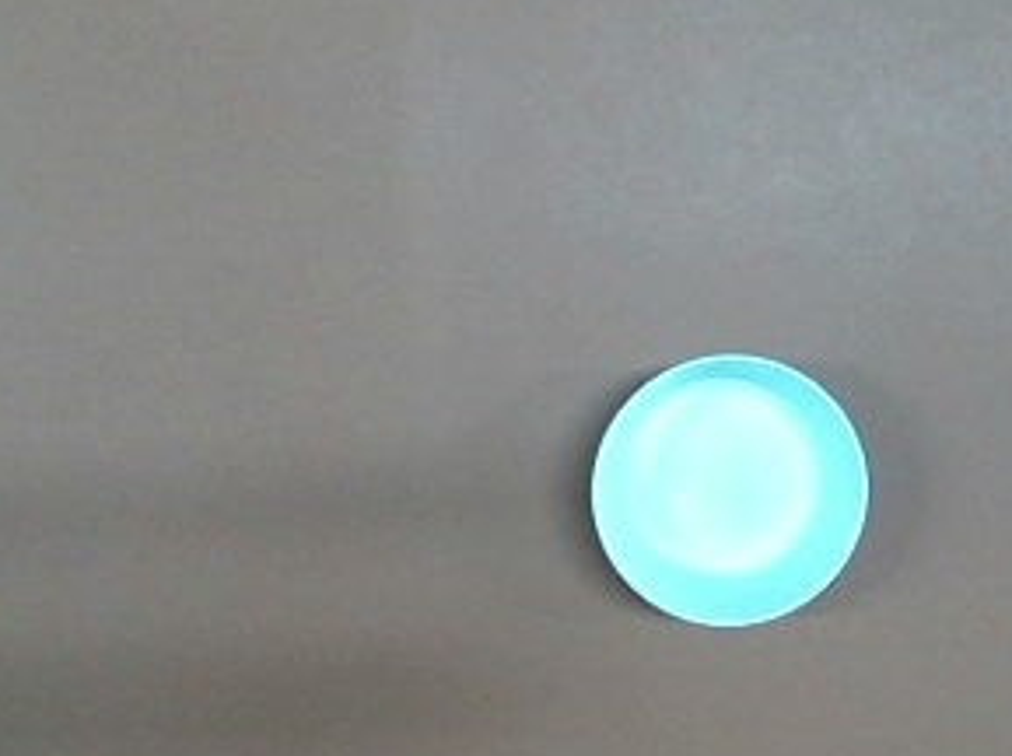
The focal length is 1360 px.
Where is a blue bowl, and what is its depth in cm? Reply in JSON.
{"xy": [730, 488], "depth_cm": 62.7}
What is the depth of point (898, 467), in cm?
63.5
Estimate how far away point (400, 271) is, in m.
0.627
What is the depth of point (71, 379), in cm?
64.0
